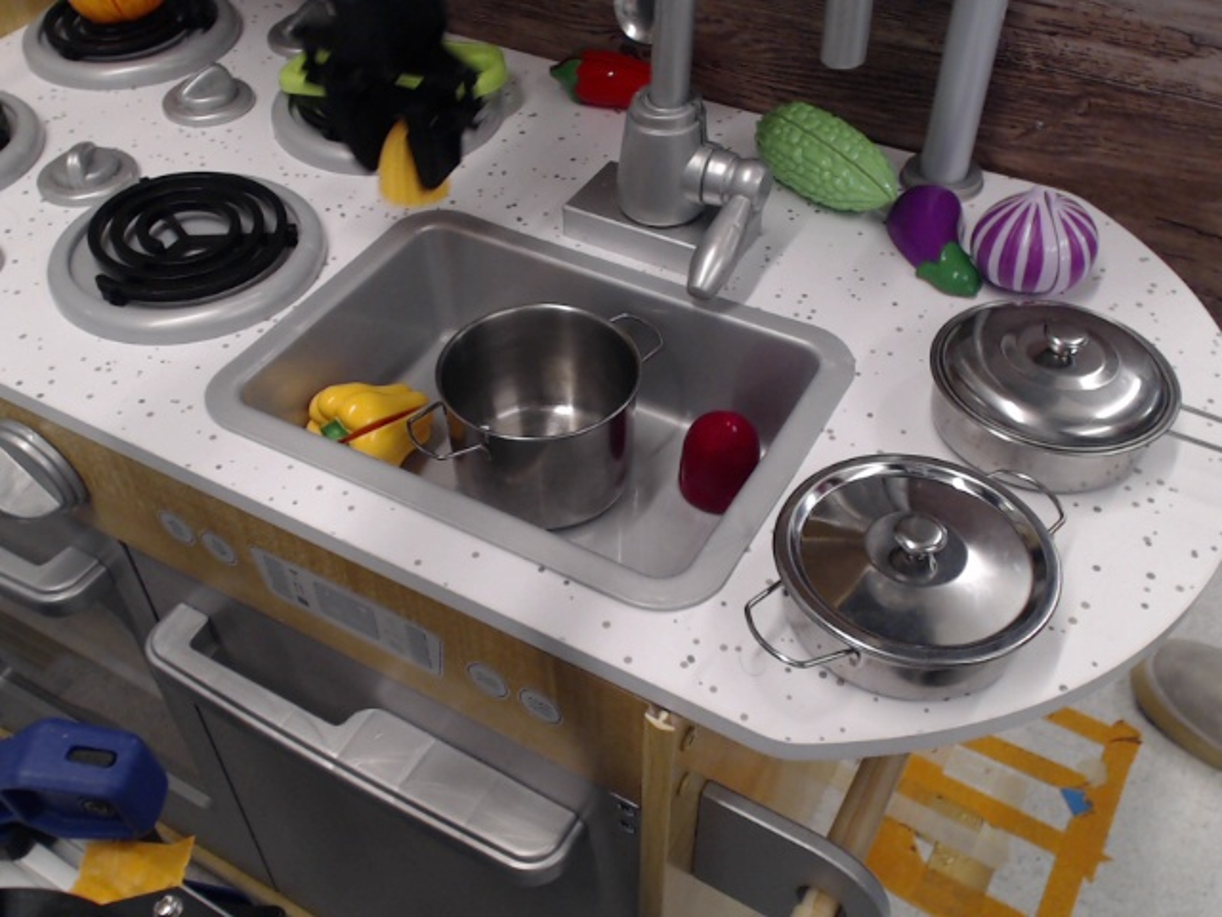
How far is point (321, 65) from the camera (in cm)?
55.7
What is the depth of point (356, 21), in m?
0.507
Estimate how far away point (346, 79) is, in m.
0.548
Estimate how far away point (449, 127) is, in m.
0.542
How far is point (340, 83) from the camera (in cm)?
54.5
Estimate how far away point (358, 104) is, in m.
0.556
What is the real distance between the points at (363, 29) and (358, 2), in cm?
1.3
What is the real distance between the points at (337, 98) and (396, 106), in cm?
2.8
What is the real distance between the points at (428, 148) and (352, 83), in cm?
4.9
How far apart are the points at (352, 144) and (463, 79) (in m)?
0.084
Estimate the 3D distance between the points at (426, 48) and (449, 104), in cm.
2.6
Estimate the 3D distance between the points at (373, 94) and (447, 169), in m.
0.049
